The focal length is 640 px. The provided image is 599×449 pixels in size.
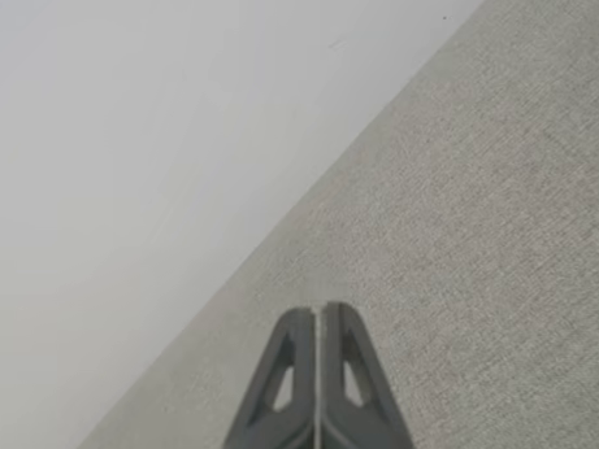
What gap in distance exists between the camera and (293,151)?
0.665 meters

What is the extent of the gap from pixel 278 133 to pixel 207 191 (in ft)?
0.324

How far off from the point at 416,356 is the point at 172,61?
0.443 m

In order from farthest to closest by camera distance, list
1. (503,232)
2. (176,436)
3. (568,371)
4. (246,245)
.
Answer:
(246,245) → (176,436) → (503,232) → (568,371)

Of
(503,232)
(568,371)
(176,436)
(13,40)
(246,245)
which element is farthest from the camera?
(246,245)

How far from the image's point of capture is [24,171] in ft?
2.133

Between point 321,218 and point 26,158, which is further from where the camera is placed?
point 26,158

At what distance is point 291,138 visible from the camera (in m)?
0.657

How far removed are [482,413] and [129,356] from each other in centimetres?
62.0

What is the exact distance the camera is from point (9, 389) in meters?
0.783

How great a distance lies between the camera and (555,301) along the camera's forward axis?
22.0 cm

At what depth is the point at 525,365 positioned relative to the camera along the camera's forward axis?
0.215 meters

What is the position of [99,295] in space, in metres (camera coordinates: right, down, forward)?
(-0.224, 0.080, 0.729)

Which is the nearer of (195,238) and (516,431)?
(516,431)

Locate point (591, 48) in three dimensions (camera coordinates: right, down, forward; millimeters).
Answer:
(129, -78, 281)

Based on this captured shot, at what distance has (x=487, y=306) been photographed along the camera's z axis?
24.2cm

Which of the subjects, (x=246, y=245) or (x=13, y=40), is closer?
(x=13, y=40)

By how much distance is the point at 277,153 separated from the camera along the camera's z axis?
665mm

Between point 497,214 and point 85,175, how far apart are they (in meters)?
0.496

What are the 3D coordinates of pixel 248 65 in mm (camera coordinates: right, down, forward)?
(-48, -153, 619)

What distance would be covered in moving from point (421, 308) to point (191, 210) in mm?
452

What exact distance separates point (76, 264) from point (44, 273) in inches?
1.42

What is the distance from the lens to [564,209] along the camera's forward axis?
0.782 feet
